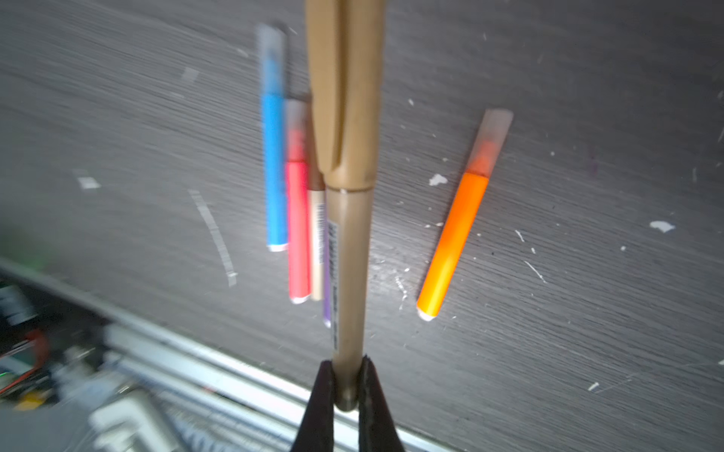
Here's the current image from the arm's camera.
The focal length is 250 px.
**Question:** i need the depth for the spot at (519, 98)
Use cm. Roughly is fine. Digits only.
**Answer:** 15

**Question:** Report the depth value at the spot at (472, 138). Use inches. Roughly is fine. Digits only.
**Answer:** 6

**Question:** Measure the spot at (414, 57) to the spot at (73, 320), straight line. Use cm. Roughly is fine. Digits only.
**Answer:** 35

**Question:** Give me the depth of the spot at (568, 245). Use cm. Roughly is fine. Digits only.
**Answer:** 17

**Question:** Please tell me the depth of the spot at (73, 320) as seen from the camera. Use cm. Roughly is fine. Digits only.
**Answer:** 24

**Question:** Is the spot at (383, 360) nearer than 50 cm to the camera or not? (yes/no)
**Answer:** Yes.

